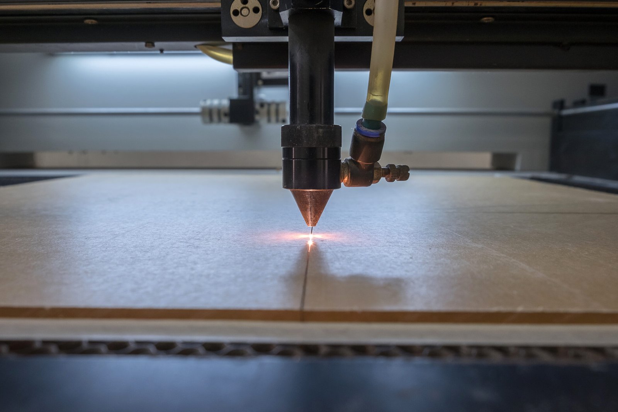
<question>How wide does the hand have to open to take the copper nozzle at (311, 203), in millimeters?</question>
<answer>roughly 19 mm</answer>
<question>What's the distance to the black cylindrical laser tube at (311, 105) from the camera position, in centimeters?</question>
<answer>roughly 29.5 cm</answer>
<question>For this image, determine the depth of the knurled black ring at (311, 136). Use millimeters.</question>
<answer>roughly 293 mm</answer>
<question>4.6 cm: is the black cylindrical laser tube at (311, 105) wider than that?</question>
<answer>no</answer>
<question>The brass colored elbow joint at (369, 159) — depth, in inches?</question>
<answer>roughly 12.4 in</answer>
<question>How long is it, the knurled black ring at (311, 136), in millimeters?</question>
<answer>roughly 29 mm</answer>
